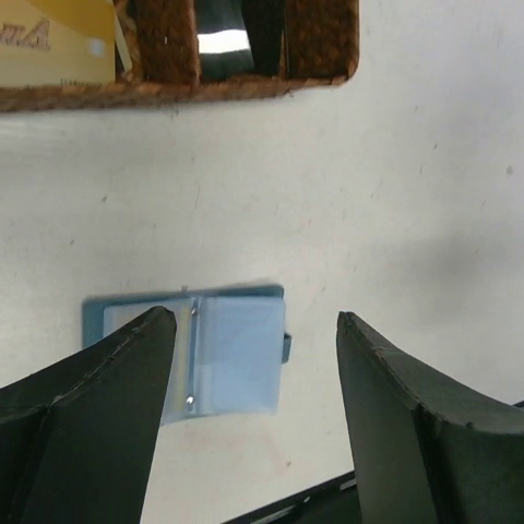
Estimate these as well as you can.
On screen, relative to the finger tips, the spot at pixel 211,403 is lower.
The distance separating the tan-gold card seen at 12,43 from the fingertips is 0.210 m.
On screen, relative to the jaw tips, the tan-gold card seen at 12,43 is higher.
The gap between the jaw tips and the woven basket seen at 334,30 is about 0.227 m.
